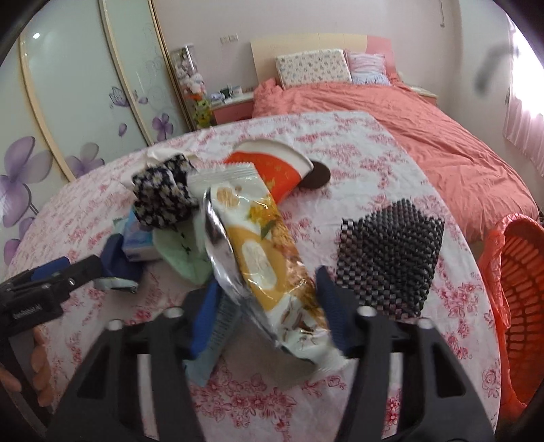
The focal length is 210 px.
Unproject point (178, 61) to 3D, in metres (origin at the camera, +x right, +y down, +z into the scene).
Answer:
(-0.923, -1.613, 1.470)

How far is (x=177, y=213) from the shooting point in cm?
16.3

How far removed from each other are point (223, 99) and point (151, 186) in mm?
2012

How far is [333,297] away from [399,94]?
1.97 meters

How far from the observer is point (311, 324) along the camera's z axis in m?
0.10

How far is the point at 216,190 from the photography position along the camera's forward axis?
0.12 m

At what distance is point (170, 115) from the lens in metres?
1.74

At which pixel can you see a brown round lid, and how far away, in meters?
(318, 177), 0.201 meters

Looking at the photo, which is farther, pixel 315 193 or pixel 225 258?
pixel 315 193

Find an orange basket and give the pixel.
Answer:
[517,289]

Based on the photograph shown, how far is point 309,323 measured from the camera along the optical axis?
0.10 m

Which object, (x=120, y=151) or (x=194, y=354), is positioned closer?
(x=194, y=354)

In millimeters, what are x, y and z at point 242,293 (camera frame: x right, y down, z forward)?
(-14, 36, 101)

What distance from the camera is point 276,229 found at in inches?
4.71

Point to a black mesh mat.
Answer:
(388, 255)

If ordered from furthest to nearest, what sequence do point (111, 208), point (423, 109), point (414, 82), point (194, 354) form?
point (414, 82) → point (423, 109) → point (111, 208) → point (194, 354)

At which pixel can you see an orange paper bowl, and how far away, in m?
[272,167], 0.177 m

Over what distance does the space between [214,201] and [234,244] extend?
0.03 m

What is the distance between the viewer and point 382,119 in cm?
94.3

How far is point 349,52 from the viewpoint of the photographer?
4.714 feet

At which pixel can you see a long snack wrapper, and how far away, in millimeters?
[262,258], 109 millimeters

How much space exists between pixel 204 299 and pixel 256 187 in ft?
0.24
